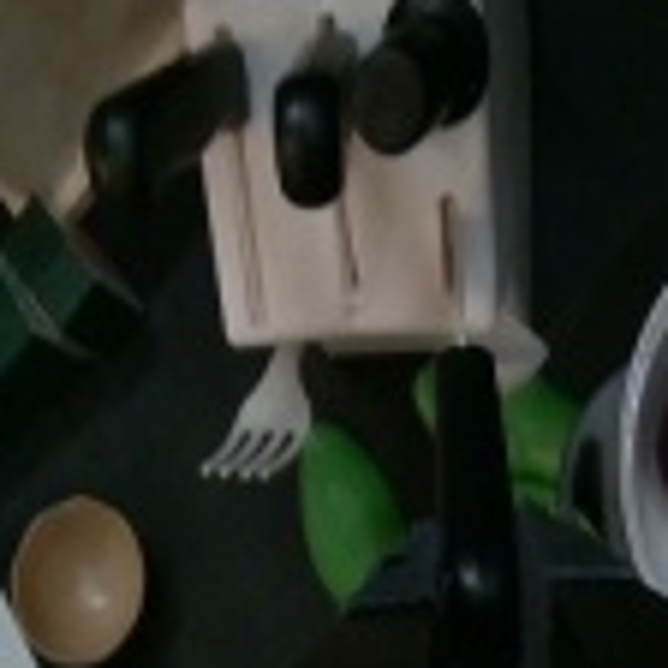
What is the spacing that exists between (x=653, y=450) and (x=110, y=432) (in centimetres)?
20.1

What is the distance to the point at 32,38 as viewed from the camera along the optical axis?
327mm

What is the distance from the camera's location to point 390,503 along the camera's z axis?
0.326 m

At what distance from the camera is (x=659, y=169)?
32.5 centimetres

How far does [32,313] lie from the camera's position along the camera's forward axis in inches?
13.32

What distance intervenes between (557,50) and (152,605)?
0.698 ft

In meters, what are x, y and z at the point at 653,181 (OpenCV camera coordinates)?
(0.112, -0.040, 0.324)

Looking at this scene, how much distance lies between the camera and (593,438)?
0.272 m

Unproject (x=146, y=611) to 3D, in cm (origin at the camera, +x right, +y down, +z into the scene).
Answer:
(-6.8, 7.7, 34.7)

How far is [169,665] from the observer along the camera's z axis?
0.341 meters

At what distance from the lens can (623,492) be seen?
261 millimetres

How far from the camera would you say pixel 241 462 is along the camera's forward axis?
0.347 metres

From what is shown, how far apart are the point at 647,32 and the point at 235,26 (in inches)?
6.20

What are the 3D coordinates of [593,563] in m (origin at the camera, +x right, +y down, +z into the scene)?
(0.032, 0.021, 0.111)

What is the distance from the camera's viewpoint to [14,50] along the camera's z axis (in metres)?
0.324
